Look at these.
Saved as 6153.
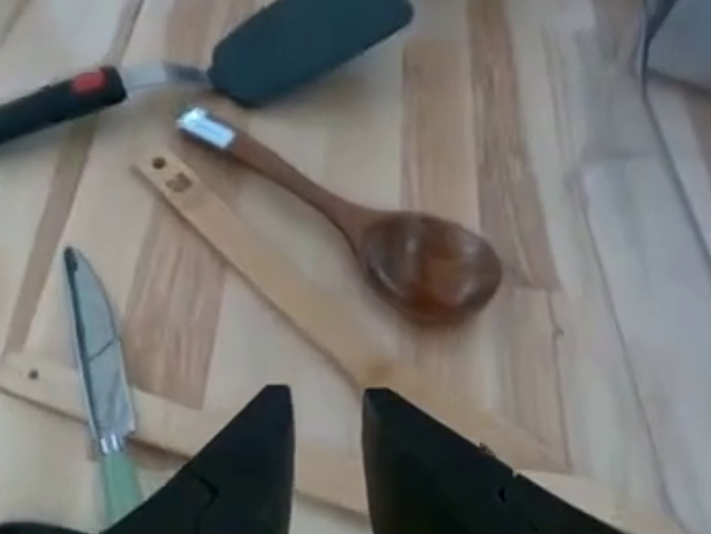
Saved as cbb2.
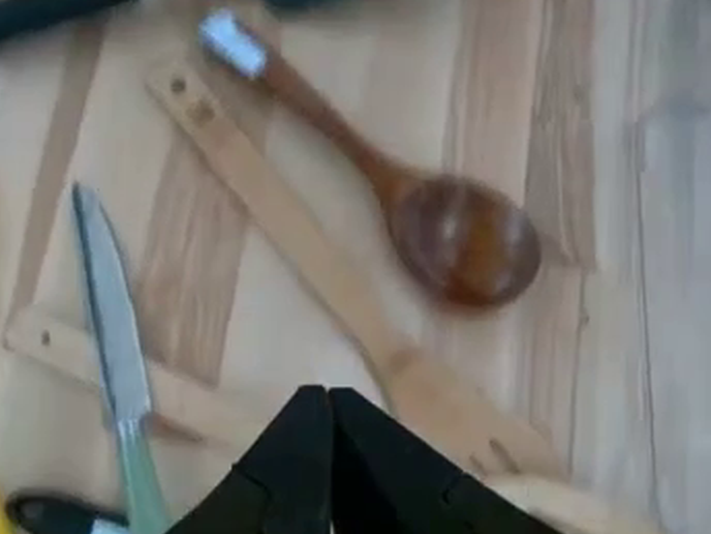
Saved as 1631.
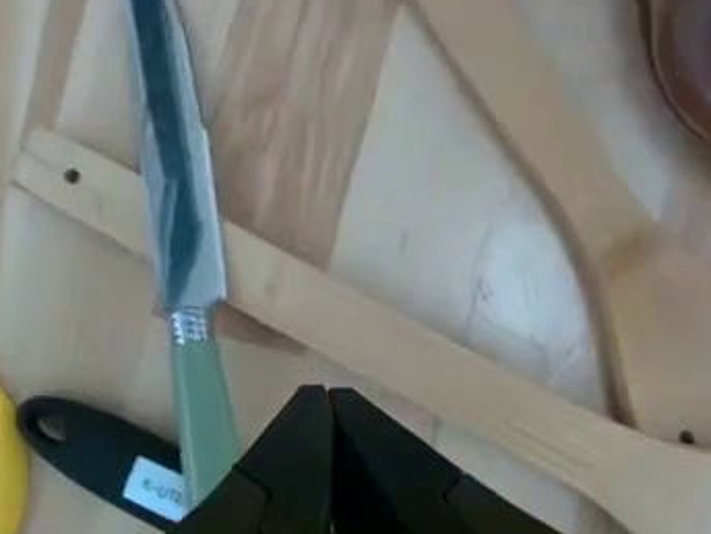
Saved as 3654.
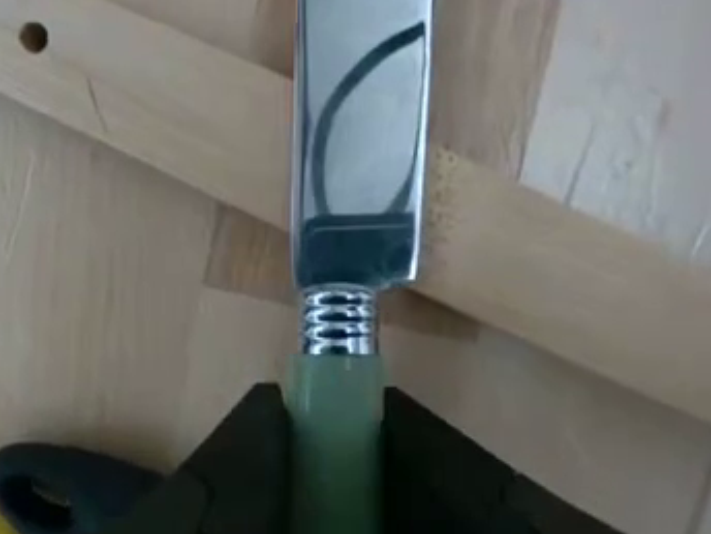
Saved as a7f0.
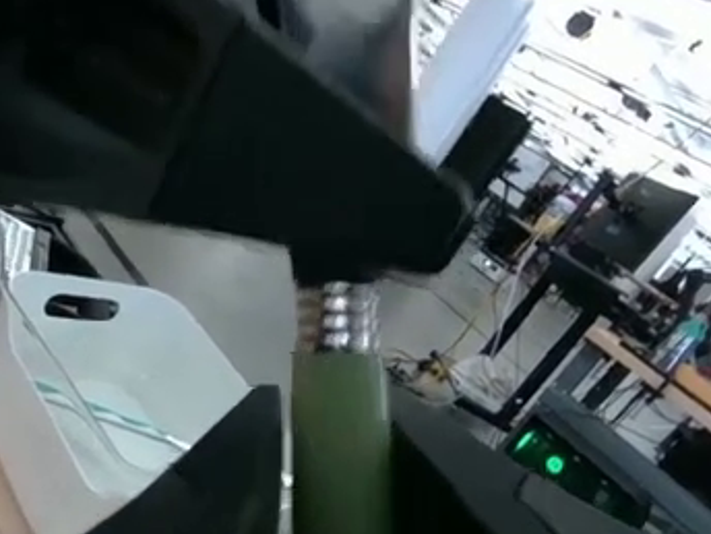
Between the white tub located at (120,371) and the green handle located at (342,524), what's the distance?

The distance from the white tub located at (120,371) to the green handle located at (342,524) is 41.2 centimeters.

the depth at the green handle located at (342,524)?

The camera sees the green handle located at (342,524) at a depth of 8.3 centimeters.

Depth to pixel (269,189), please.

The distance from the camera to pixel (269,189) comes out to 8.3 centimeters.

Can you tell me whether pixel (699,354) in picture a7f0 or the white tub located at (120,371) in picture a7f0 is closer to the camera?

Depth-wise, of pixel (699,354) in picture a7f0 and the white tub located at (120,371) in picture a7f0, the nearer is the white tub located at (120,371) in picture a7f0.

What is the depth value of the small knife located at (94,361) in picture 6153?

The depth at the small knife located at (94,361) in picture 6153 is 29.5 centimeters.

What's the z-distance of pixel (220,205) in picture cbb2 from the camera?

Pixel (220,205) in picture cbb2 sits 31.8 centimeters from the camera.

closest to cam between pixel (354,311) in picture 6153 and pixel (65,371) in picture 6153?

From the camera's viewpoint, the closer of pixel (354,311) in picture 6153 and pixel (65,371) in picture 6153 is pixel (65,371) in picture 6153.

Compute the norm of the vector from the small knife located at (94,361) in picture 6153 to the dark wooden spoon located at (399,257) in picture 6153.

The small knife located at (94,361) in picture 6153 and the dark wooden spoon located at (399,257) in picture 6153 sit about 15.5 centimeters from each other.

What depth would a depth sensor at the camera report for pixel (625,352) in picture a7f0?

The distance between the lens and pixel (625,352) in picture a7f0 is 270.2 centimeters.

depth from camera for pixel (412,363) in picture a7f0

Pixel (412,363) in picture a7f0 has a depth from the camera of 381.5 centimeters.

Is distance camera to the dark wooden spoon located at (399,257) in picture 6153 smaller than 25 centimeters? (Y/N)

N

